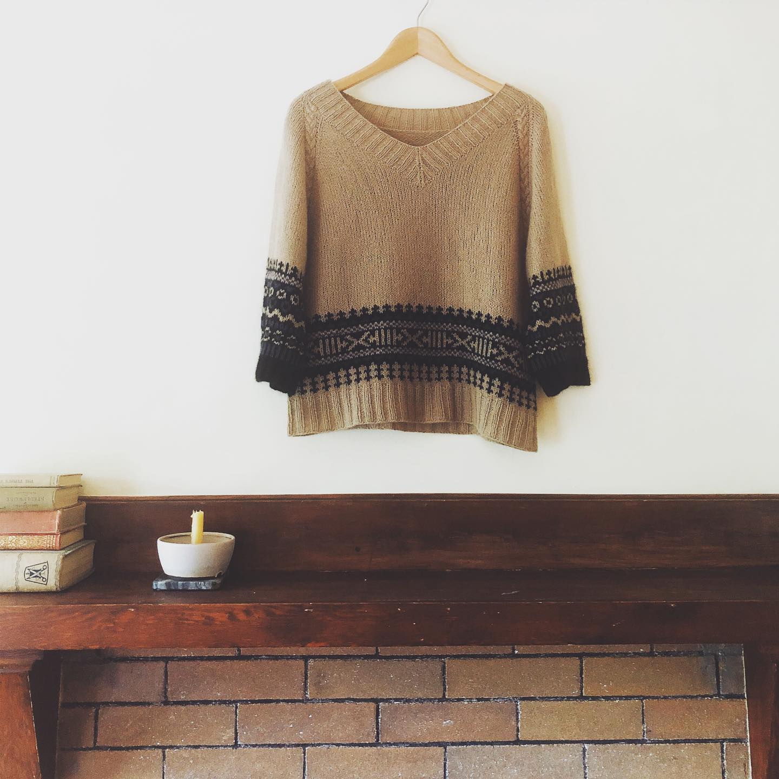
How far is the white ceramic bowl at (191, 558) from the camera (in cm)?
111.3
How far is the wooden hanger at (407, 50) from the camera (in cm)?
132.1
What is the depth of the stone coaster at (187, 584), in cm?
110.2
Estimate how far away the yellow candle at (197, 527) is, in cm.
113.7
